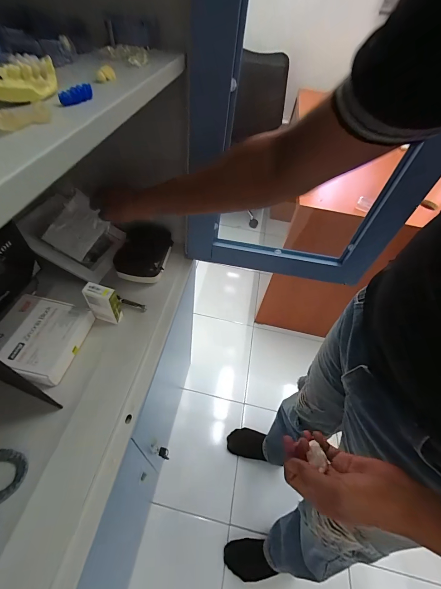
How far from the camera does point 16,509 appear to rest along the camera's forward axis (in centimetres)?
35.8

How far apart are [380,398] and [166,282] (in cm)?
43.9

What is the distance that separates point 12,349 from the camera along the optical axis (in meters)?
0.445

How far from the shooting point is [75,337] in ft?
1.585

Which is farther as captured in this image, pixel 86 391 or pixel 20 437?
pixel 86 391

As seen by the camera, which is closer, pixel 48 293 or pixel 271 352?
pixel 48 293

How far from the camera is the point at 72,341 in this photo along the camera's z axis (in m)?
0.479

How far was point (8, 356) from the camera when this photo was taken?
1.437ft

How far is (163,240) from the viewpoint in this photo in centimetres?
63.8

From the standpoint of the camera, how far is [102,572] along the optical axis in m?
0.864

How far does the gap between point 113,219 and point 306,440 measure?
0.481m

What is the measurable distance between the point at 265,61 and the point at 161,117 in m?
1.466

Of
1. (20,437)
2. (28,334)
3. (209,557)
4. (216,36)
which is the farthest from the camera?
(209,557)

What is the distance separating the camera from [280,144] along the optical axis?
1.047 feet

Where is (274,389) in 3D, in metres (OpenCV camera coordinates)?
(0.354, 0.618, 1.833)

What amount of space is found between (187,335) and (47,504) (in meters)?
0.921

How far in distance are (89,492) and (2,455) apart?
13.5 centimetres

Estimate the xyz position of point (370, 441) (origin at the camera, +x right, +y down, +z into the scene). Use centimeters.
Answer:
(23.6, 23.1, 45.1)

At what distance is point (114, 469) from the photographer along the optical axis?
41.6 cm

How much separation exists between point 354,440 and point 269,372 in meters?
1.398

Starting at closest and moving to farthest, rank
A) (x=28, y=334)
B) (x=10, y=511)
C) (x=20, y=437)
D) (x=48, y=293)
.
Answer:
1. (x=10, y=511)
2. (x=20, y=437)
3. (x=28, y=334)
4. (x=48, y=293)

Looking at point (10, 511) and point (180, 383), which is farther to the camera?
point (180, 383)

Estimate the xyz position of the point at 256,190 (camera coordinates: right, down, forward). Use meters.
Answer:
(0.053, -0.158, 0.394)
